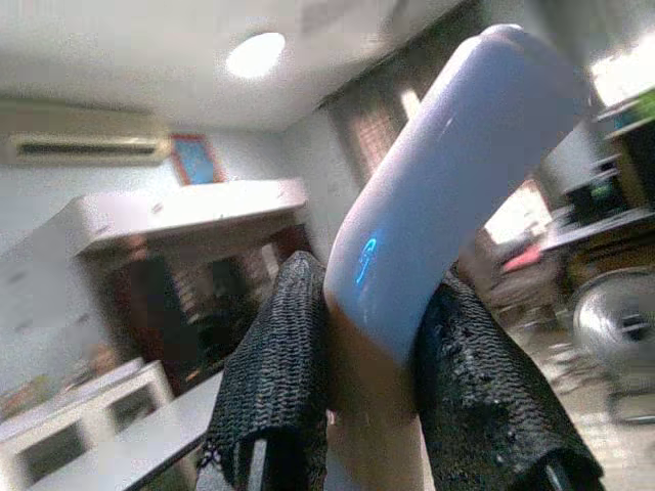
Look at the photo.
Along the camera's viewing axis, the curved dustpan handle seen at (441, 205) is 7.0 cm out.
The spot at (351, 338) lies at roughly 7.3 cm from the camera.
Relative to the camera, the spot at (537, 136) sits at a depth of 7.2 cm.
In camera coordinates, the spot at (278, 293) has a depth of 7.3 cm.
The spot at (466, 124) and the spot at (351, 338) sit about 4.1 cm from each other.
The distance of the curved dustpan handle seen at (441, 205) from the spot at (537, 136) is about 2.2 cm.
Looking through the camera, the spot at (498, 169) is about 7.1 cm away.
